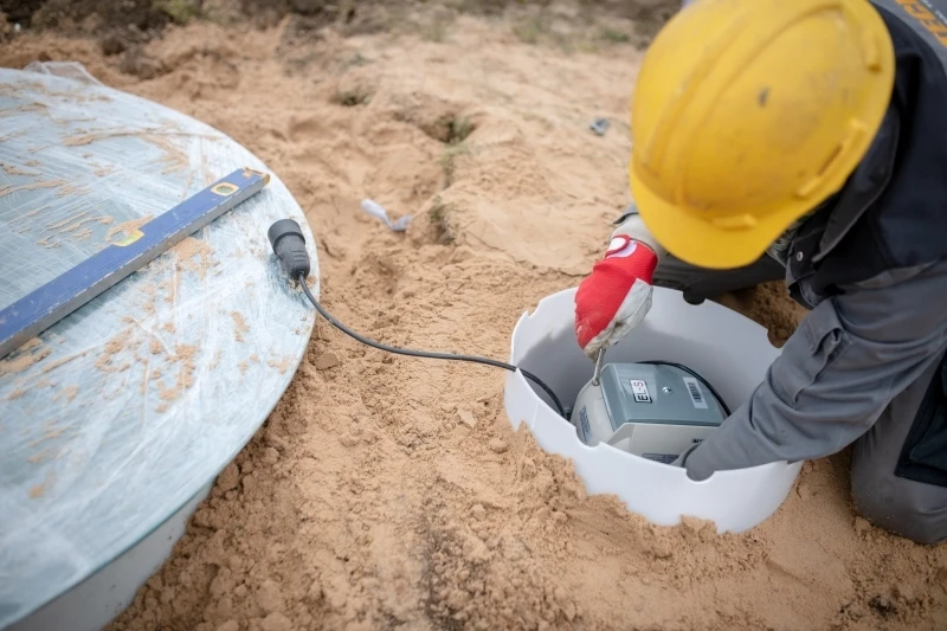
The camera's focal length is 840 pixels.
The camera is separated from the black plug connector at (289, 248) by 47.2 inches.
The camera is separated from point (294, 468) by 44.9 inches.
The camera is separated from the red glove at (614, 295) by 45.0 inches.
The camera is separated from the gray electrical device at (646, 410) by 45.3 inches.
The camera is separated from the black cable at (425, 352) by 48.1 inches.
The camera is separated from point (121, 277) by 44.5 inches.
